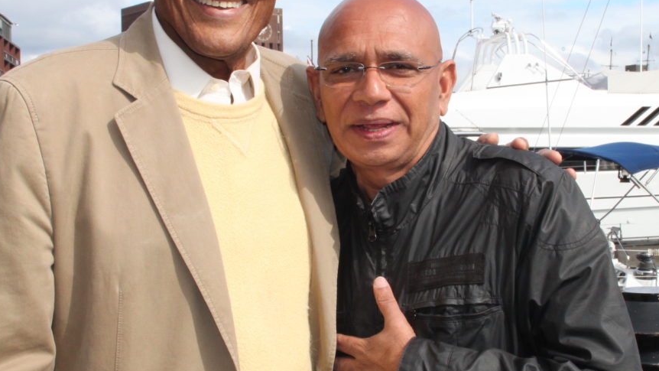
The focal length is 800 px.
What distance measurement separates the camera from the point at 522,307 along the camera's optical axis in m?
1.86

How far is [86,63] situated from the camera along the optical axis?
69.5 inches

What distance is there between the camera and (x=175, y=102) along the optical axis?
1797 millimetres

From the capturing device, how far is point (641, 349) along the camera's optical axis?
7.89 ft

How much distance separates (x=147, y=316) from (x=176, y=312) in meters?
0.06

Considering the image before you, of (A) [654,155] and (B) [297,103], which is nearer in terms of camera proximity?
(B) [297,103]

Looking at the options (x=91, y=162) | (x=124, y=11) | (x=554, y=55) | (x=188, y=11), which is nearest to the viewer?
(x=91, y=162)

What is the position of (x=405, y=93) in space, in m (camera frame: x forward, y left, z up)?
(1.99, -0.19, 0.23)

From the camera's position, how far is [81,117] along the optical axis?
165cm

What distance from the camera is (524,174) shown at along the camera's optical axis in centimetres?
191

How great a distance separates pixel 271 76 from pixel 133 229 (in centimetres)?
73

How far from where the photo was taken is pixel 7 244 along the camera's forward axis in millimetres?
1522

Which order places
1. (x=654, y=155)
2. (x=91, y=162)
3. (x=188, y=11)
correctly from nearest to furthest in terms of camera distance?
1. (x=91, y=162)
2. (x=188, y=11)
3. (x=654, y=155)

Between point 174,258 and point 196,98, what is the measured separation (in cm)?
44

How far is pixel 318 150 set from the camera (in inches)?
83.9

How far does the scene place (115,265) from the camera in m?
1.61

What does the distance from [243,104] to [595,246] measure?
906mm

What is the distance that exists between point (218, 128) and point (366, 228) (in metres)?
0.48

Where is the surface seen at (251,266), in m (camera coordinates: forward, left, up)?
(1.84, 0.18, -0.19)

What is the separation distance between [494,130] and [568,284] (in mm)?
18103

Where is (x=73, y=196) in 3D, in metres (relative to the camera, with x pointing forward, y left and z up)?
(1.60, 0.50, -0.02)

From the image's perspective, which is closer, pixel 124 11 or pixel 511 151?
pixel 511 151

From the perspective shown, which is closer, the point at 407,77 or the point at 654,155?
the point at 407,77
